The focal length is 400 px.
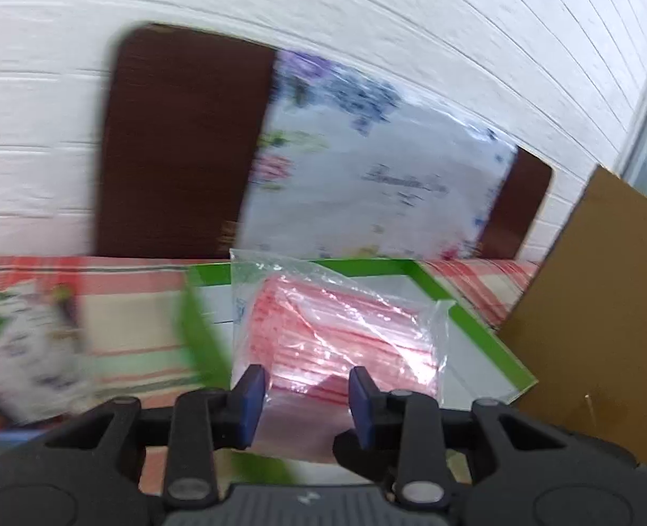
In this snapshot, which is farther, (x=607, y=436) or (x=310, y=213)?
(x=310, y=213)

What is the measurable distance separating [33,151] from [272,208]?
26.2 centimetres

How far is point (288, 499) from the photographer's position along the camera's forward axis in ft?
0.184

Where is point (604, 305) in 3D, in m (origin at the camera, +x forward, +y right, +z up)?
(0.304, 0.266, -0.036)

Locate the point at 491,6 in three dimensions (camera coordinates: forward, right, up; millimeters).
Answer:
(420, 231, 351)

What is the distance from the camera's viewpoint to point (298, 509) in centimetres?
5.4

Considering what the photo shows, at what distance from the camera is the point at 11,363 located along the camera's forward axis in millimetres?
177

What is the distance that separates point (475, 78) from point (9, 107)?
0.556 m

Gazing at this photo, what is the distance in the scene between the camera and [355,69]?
388mm

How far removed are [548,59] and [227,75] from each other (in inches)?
21.00

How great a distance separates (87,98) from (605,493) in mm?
407

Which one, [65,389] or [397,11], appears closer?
[65,389]

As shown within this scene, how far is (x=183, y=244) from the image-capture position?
40.8 cm

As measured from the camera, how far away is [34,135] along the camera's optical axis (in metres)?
0.282

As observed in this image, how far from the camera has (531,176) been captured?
24.94 inches

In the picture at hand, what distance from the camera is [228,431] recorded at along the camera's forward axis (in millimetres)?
94

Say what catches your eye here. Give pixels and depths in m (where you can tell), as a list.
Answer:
- checked tablecloth (131,323): 0.312 m
- brown cardboard sheet (623,313): 0.283 m
- green-rimmed box (486,329)
- floral packet (380,175): 0.473 m

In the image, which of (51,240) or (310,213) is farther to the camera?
(310,213)
